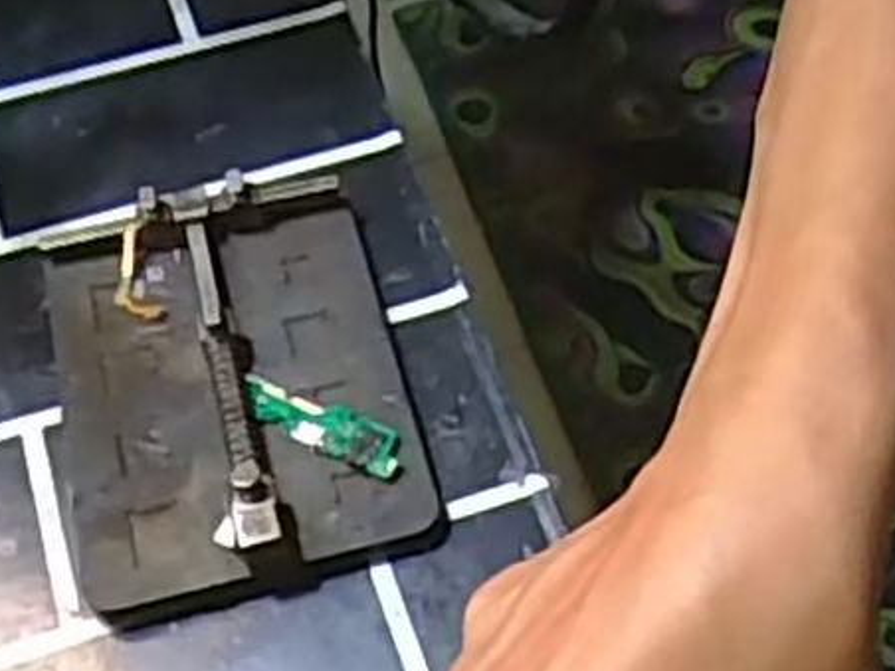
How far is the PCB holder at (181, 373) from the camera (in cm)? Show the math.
Edge pixels: (173, 194), (268, 590)
Actual size ≈ 10.9 cm
Apparent size = √((268 − 173)² + (590 − 194)²) = 407 px
Focal length ≈ 1410 px
Depth = focal length × actual size / apparent size = 1410 × 10.9 / 407 = 37.8 cm
